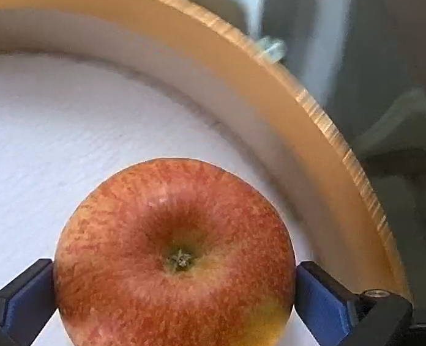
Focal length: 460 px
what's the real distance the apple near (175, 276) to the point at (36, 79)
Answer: 160 millimetres.
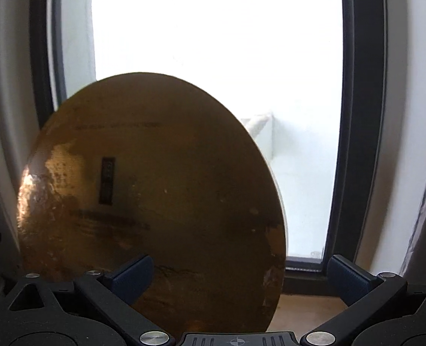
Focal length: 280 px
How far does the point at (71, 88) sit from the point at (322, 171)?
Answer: 356 millimetres.
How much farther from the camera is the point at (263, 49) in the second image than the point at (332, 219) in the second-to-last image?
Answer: 117 millimetres.
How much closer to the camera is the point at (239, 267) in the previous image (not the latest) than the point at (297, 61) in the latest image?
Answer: 161 millimetres.
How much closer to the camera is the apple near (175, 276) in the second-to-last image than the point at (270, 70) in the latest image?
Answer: 174 millimetres.
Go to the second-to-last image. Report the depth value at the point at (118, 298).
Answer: 114 millimetres.
